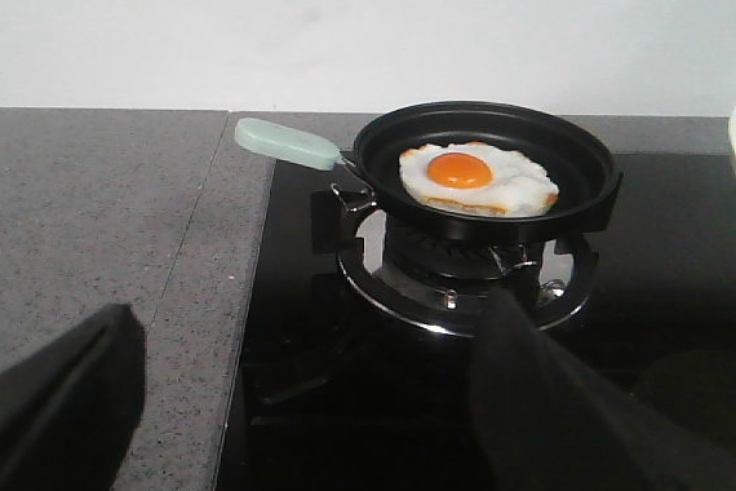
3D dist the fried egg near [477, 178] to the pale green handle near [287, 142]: 128 mm
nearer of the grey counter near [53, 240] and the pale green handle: the pale green handle
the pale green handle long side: 67 mm
